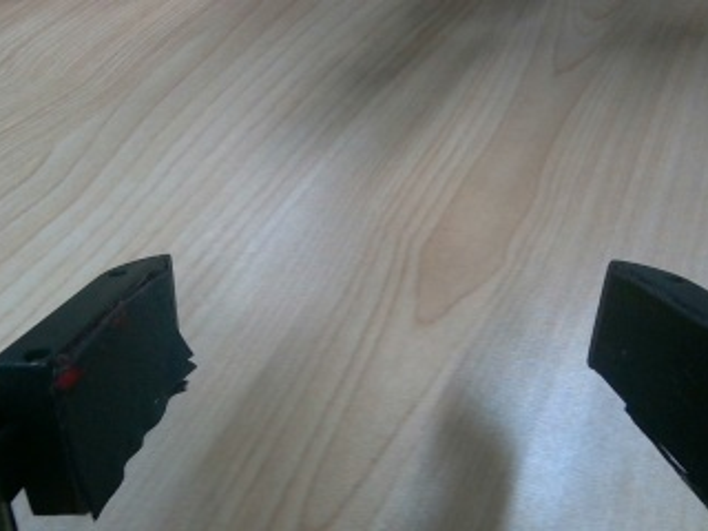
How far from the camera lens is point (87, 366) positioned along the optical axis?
6.2 centimetres

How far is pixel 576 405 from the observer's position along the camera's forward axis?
12.2 cm

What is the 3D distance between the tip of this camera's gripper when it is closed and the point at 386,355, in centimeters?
2.0

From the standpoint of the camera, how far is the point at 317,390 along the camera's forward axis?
11.9cm

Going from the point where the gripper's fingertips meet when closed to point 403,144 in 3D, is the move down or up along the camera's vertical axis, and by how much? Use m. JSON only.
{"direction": "up", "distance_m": 0.049}

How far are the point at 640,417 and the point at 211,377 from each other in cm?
9.2

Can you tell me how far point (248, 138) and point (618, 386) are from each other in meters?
0.130

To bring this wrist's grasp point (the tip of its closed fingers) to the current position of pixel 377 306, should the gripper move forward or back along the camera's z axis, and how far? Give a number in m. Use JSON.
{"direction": "forward", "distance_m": 0.019}

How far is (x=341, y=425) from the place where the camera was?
0.115m

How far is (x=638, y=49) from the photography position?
0.676 ft

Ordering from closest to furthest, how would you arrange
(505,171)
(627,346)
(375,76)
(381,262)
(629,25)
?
(627,346), (381,262), (505,171), (375,76), (629,25)

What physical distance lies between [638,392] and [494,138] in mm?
111

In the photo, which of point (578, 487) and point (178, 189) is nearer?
point (578, 487)

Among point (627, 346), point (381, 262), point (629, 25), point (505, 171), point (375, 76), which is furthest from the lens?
point (629, 25)

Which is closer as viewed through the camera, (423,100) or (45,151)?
(45,151)

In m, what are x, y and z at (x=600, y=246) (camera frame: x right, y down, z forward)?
(0.076, -0.006, 0.149)

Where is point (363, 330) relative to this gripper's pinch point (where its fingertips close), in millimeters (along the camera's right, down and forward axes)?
(-4, 10, 15)

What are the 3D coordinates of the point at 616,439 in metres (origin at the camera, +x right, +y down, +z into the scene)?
(0.064, 0.043, 0.119)

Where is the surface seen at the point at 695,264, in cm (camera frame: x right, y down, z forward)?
(10.4, 0.0, 14.9)

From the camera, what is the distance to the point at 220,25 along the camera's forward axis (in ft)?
0.636

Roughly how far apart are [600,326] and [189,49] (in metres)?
0.173

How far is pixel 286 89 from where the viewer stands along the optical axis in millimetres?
177

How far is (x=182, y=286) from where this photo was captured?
13.1 cm

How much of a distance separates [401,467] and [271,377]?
0.038 m

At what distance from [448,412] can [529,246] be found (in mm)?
59

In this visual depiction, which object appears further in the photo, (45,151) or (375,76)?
(375,76)

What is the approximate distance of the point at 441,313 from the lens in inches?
5.24
